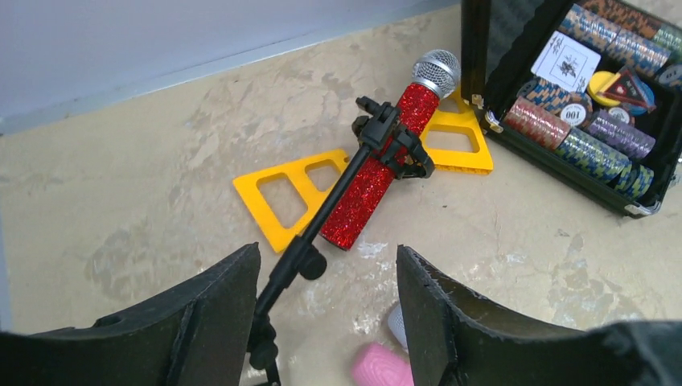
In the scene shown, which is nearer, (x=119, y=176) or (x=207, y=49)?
(x=119, y=176)

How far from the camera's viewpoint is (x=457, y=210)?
39.1 cm

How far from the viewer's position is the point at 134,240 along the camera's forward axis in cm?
35.8

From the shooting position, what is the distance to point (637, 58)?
1.451 ft

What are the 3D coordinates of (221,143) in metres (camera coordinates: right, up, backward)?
(-0.147, 0.062, -0.405)

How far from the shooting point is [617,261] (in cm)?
38.1

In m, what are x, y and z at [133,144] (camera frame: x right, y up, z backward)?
(-0.247, 0.060, -0.398)

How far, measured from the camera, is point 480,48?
1.097ft

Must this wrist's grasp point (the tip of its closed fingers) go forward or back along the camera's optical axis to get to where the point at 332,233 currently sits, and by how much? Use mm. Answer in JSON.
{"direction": "forward", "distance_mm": 185}

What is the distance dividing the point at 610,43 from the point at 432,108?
295 millimetres

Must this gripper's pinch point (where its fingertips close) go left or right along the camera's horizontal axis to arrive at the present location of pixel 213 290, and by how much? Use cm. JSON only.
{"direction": "left", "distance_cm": 2.9}

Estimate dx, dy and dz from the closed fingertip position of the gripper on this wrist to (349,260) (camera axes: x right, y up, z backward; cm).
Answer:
(1.1, -4.4, -21.6)

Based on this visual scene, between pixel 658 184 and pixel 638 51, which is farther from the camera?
pixel 638 51

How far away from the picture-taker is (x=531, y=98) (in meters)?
0.412

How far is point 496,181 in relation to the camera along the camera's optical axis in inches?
16.04

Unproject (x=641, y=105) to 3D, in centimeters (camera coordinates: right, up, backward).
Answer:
(37.1, 11.3, -42.9)

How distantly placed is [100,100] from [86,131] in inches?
1.94

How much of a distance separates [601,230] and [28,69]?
2.201 feet

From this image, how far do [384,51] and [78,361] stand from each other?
1.587ft

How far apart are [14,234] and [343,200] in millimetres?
342

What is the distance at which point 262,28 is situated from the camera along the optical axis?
0.443m

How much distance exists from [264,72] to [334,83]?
9.1cm

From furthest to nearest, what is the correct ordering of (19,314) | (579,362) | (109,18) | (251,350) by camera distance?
1. (109,18)
2. (19,314)
3. (251,350)
4. (579,362)

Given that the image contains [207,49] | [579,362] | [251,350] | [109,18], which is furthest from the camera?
[207,49]

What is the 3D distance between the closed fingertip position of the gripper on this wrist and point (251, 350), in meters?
0.152

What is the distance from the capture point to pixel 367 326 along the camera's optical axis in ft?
1.120
